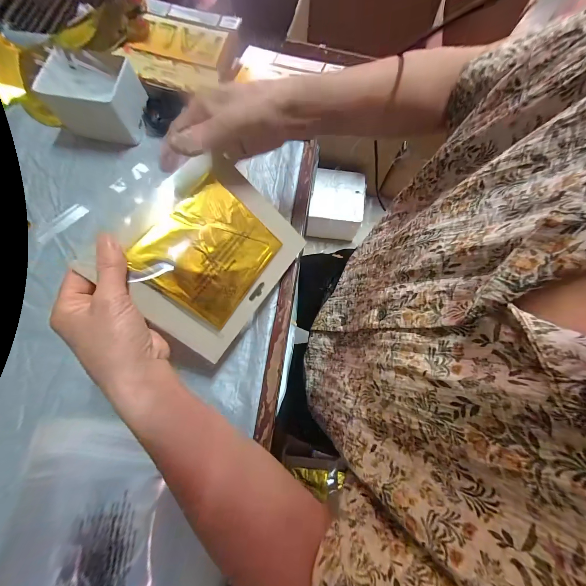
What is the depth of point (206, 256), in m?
0.283
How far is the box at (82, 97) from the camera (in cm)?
41.8
